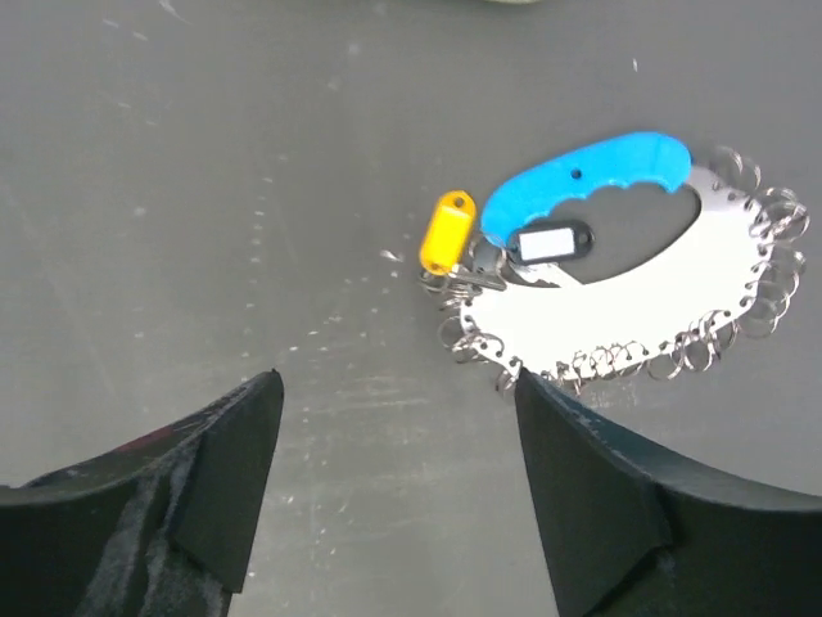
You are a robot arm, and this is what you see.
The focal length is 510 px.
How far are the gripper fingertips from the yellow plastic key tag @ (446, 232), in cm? approx. 15.5 cm
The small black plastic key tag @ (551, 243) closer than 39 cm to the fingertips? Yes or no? yes
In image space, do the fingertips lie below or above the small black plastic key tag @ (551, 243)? below
